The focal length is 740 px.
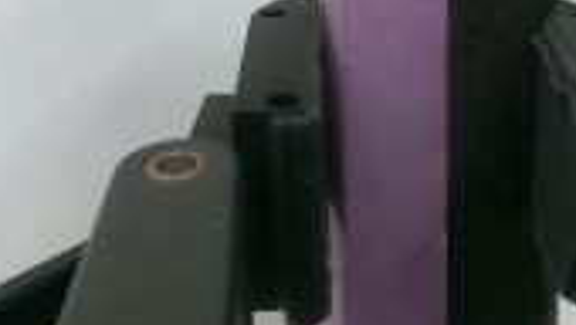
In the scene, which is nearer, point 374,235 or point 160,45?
point 374,235

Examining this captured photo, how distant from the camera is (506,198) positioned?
101 millimetres

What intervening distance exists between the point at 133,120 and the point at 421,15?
0.415 ft

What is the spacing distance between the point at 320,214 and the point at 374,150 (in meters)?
0.017

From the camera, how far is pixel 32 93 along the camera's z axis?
203 millimetres

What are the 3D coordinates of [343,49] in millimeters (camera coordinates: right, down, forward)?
(8, -15, 96)

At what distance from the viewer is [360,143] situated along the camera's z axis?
98mm

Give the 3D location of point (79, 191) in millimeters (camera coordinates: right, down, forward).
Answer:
(-54, 7, 203)

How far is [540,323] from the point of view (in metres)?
0.105

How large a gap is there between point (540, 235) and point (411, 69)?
0.094 ft

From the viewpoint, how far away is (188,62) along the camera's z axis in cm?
21.1

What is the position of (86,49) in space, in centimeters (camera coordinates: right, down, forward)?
(-5.4, -3.1, 20.7)

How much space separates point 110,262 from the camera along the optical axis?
66mm

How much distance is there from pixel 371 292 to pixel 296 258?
0.021 metres

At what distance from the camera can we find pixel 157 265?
0.214 feet

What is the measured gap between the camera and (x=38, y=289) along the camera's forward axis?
0.077m

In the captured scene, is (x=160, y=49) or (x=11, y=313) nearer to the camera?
(x=11, y=313)

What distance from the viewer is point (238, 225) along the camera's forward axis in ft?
0.232

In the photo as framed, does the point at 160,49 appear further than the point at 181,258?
Yes

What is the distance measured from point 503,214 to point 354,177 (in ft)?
0.072

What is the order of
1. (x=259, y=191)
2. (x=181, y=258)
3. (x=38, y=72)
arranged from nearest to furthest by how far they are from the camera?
(x=181, y=258)
(x=259, y=191)
(x=38, y=72)

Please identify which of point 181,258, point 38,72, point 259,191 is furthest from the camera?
point 38,72

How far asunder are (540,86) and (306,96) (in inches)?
1.32
